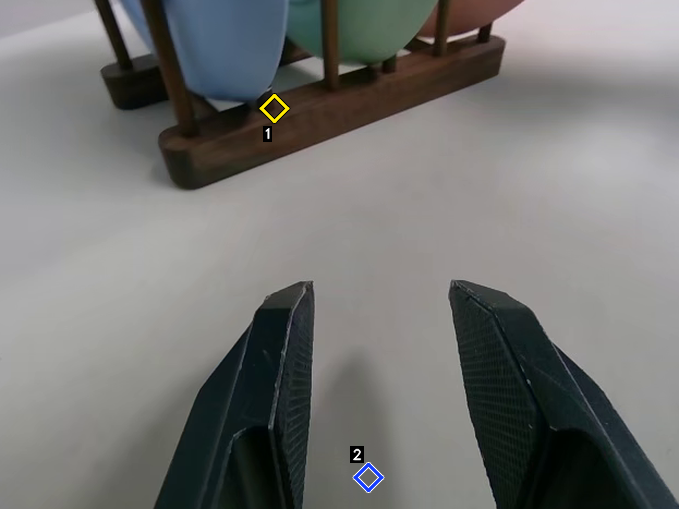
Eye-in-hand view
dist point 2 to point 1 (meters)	0.17
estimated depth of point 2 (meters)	0.11
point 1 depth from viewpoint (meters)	0.21
